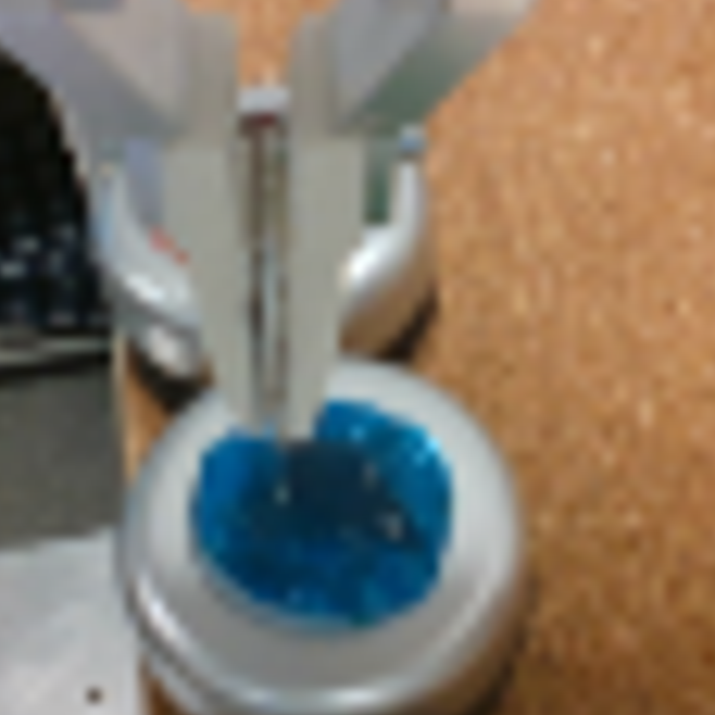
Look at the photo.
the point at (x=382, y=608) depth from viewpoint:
0.201 meters
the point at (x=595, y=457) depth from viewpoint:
0.260 meters
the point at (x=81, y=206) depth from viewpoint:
1.750 meters
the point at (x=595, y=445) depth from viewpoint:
0.262 meters
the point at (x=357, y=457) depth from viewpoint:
0.214 meters
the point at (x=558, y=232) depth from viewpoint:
0.295 meters
